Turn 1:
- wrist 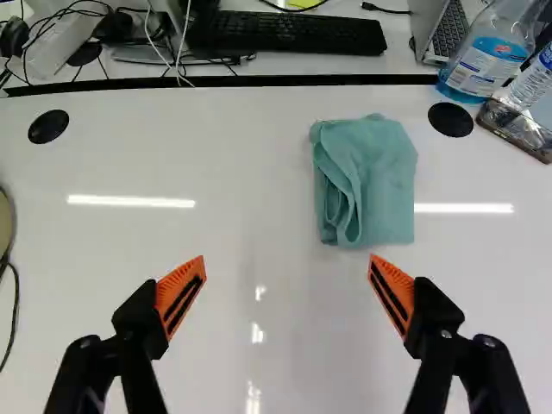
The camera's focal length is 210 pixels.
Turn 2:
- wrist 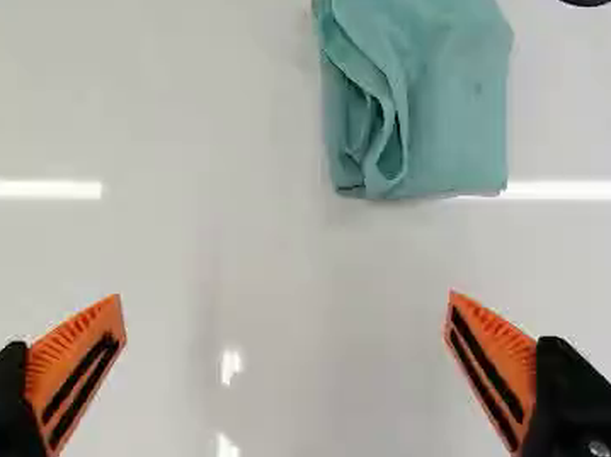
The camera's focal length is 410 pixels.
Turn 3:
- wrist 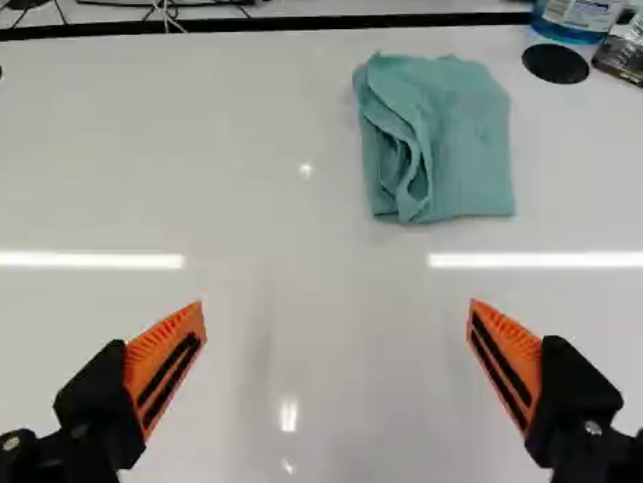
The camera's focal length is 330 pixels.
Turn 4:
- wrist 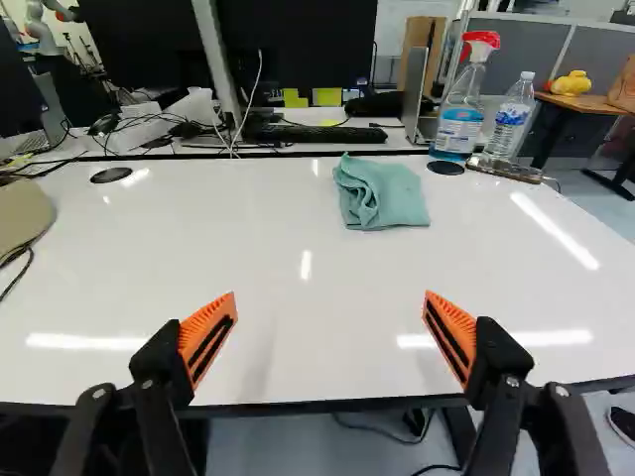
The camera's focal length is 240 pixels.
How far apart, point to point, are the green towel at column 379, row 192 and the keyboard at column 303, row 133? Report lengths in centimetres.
Approx. 40.5 centimetres
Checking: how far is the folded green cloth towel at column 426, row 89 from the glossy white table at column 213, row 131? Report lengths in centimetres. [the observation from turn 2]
Approx. 19.2 centimetres
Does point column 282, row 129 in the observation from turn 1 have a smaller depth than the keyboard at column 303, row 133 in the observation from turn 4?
Yes
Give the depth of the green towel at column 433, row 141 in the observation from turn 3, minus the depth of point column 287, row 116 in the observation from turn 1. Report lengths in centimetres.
-6.2 centimetres
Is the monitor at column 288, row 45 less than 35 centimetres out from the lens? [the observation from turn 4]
No
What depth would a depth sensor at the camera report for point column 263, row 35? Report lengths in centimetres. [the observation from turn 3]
Approx. 49.9 centimetres
